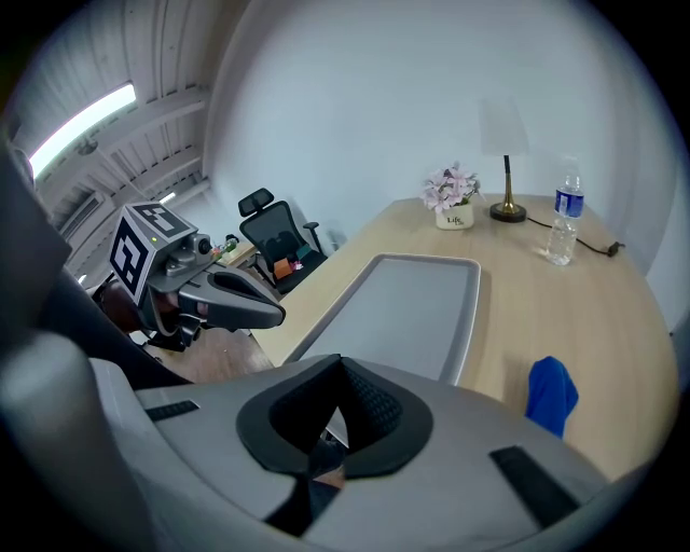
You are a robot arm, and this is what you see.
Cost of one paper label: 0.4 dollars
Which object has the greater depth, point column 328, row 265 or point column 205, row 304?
point column 328, row 265
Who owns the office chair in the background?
The photo can't show who owns the chair.
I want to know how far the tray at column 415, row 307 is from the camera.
28.8 cm
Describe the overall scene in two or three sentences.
A wide fisheye view shows a light wooden table against a pale wall, holding a gray tray, a pot of pink flowers, a lamp, a bottle and a blue item. Gray gripper hardware fills the foreground, and another device with black-and-white square markers is at the left. Behind it are a black office chair and a ceiling with a bright strip light.
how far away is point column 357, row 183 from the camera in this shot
103.4 cm
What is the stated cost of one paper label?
0.4 dollars
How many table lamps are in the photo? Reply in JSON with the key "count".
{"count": 1}
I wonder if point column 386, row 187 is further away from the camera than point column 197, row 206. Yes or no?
no
